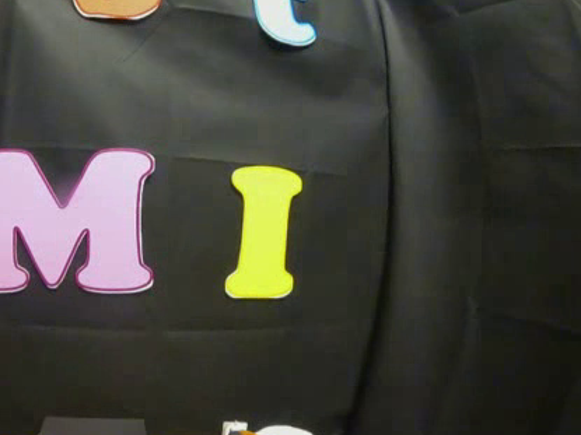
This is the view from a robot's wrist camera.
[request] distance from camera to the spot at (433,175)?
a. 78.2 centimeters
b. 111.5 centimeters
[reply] b. 111.5 centimeters
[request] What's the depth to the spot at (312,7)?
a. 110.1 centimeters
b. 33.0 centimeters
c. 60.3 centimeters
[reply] a. 110.1 centimeters
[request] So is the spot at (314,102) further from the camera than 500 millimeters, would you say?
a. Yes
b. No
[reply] a. Yes
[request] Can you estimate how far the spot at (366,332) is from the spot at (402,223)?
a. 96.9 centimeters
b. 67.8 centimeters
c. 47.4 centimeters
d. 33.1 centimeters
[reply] d. 33.1 centimeters
